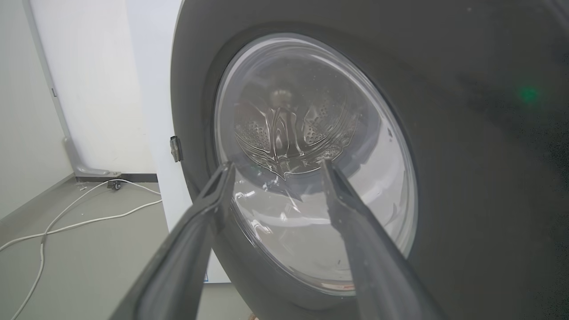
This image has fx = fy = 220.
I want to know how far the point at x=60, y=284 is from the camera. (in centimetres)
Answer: 61.1
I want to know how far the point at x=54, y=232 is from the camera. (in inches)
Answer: 31.0
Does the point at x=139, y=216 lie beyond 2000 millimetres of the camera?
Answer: no
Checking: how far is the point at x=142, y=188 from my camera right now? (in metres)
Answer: 1.076
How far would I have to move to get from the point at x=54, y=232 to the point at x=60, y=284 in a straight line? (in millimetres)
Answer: 284
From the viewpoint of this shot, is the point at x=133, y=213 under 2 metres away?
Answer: yes
